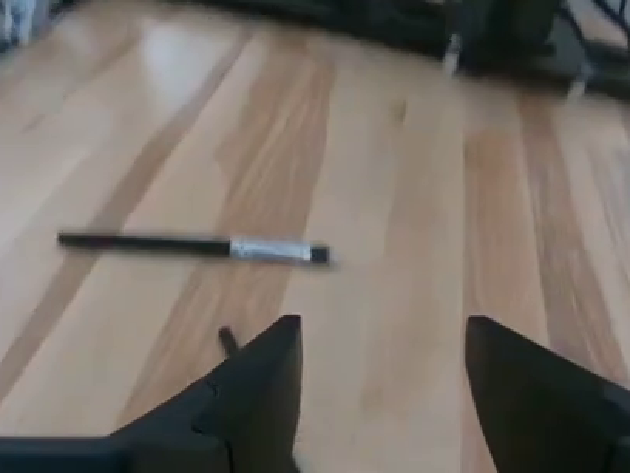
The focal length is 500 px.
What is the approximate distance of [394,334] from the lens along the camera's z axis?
0.230m

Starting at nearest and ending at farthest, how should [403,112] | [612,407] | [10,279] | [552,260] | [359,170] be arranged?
[612,407] → [10,279] → [552,260] → [359,170] → [403,112]

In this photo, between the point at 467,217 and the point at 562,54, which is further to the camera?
the point at 562,54

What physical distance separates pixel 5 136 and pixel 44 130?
0.020 meters

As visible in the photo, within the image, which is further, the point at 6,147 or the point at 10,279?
the point at 6,147

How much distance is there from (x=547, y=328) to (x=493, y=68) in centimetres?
25.2

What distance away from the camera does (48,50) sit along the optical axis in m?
0.362

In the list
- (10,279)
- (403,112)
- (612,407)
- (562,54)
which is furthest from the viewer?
(562,54)

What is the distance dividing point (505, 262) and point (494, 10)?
0.229 meters

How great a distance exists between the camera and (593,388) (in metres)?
0.069

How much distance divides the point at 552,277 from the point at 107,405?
22.5cm

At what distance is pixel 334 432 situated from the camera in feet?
0.642

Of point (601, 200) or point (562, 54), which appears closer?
point (601, 200)

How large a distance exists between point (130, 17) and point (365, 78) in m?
0.194

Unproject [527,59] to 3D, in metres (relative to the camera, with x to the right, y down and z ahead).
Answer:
(0.173, -0.143, 0.399)

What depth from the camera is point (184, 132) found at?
1.032ft

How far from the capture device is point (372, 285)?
248mm

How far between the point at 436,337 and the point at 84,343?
0.504 ft

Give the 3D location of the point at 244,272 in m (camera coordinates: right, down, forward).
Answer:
(-0.034, 0.018, 0.245)

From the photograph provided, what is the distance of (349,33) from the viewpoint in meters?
0.425

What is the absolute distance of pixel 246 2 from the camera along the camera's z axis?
1.400 feet

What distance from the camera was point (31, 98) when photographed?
321 mm

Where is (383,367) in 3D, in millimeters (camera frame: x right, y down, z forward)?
(30, 57, 217)
